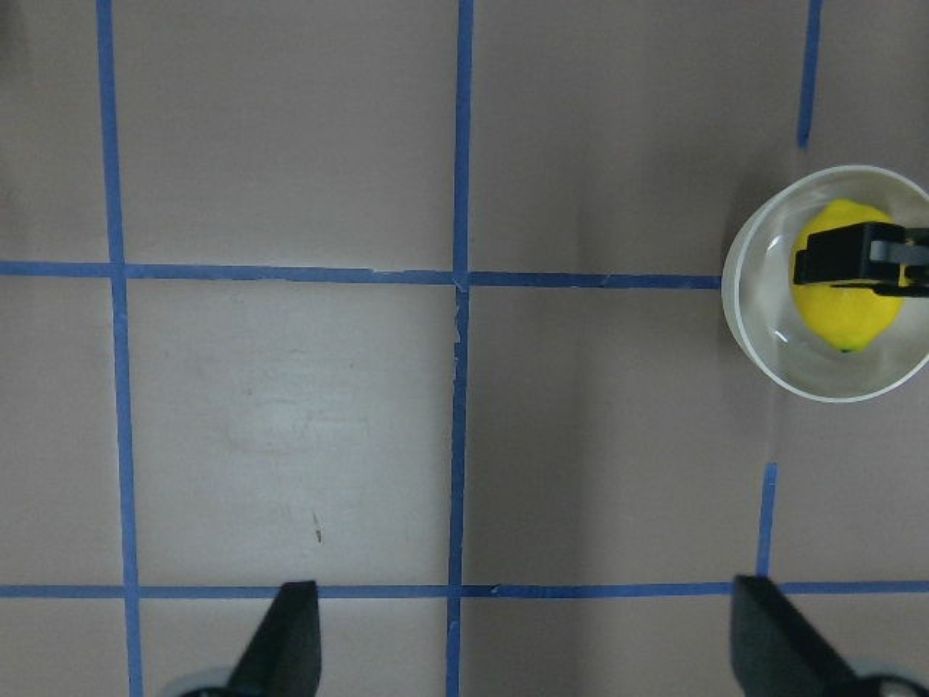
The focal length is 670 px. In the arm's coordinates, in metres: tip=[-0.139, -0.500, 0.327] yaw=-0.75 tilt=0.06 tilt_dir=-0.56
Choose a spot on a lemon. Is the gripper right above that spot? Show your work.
Lemon: at (849, 318)
Where the gripper would land: (460, 384)
Error right in the picture ≈ 0.258 m
Error up in the picture ≈ 0.044 m
Picture right, in the arm's axes = (cos(yaw), sin(yaw)) = (cos(-0.75), sin(-0.75)) = (0.732, -0.682)
Picture up, in the arm's axes = (-sin(yaw), cos(yaw)) = (0.682, 0.732)
Move = error right × picture right + error up × picture up = 0.258 × (0.732, -0.682) + 0.044 × (0.682, 0.732) = (0.219, -0.144) m
Target = tip + move = (-0.139, -0.500) + (0.219, -0.144) = (0.080, -0.644) m
Length of the move = √(0.219² + (-0.144)²) = 0.262 m
Lined up (within 0.02 m)? 0.262 ≥ 0.02, so no
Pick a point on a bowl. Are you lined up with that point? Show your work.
Bowl: at (770, 330)
Where the gripper would land: (460, 384)
Error right in the picture ≈ 0.226 m
Error up in the picture ≈ 0.034 m
Picture right, in the arm's axes = (cos(yaw), sin(yaw)) = (cos(-0.75), sin(-0.75)) = (0.732, -0.682)
Picture up, in the arm's axes = (-sin(yaw), cos(yaw)) = (0.682, 0.732)
Move = error right × picture right + error up × picture up = 0.226 × (0.732, -0.682) + 0.034 × (0.682, 0.732) = (0.189, -0.129) m
Target = tip + move = (-0.139, -0.500) + (0.189, -0.129) = (0.050, -0.629) m
Length of the move = √(0.189² + (-0.129)²) = 0.229 m
Lined up (within 0.02 m)? 0.229 ≥ 0.02, so no
